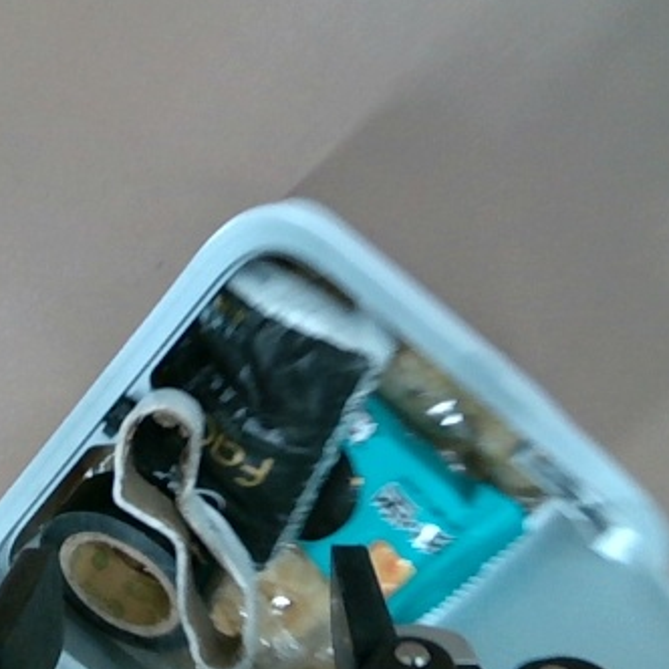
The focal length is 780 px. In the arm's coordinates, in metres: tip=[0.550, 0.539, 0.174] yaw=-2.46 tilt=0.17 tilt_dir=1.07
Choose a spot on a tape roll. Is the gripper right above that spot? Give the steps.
Tape roll: at (115, 565)
Going straight down, the gripper lands at: (229, 490)
Error right in the image ~ -0.036 m
Error up in the image ~ -0.030 m
Image right, in the arm's axes = (cos(yaw), sin(yaw)) = (cos(-2.46), sin(-2.46)) = (-0.777, -0.630)
Image up, in the arm's axes = (-sin(yaw), cos(yaw)) = (0.630, -0.777)
Move = error right * image right + error up * image up = -0.036 * (-0.777, -0.630) + (-0.030) * (0.630, -0.777) = (0.009, 0.046) m
New position = tip + move = (0.550, 0.539) + (0.009, 0.046) = (0.559, 0.585) m
Length of the move = sqrt(0.009**2 + 0.046**2) = 0.047 m
Lined up (within 0.02 m)? 0.047 >= 0.02, so no
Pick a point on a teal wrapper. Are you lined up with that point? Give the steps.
Teal wrapper: at (448, 524)
Going straight down, the gripper lands at: (229, 490)
Error right in the image ~ 0.060 m
Error up in the image ~ -0.018 m
Image right, in the arm's axes = (cos(yaw), sin(yaw)) = (cos(-2.46), sin(-2.46)) = (-0.777, -0.630)
Image up, in the arm's axes = (-sin(yaw), cos(yaw)) = (0.630, -0.777)
Move = error right * image right + error up * image up = 0.060 * (-0.777, -0.630) + (-0.018) * (0.630, -0.777) = (-0.058, -0.024) m
New position = tip + move = (0.550, 0.539) + (-0.058, -0.024) = (0.492, 0.515) m
Length of the move = sqrt((-0.058)**2 + (-0.024)**2) = 0.063 m
Lined up (within 0.02 m)? 0.063 >= 0.02, so no
